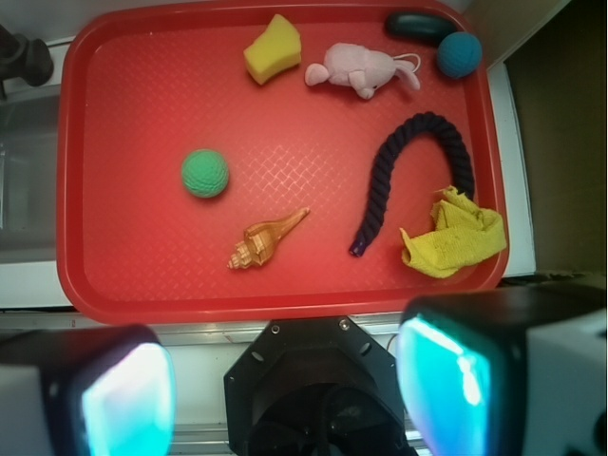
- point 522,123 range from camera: 0.30 m
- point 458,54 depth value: 0.27 m
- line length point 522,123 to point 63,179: 0.45 m
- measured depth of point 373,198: 0.28 m
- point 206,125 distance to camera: 0.29 m
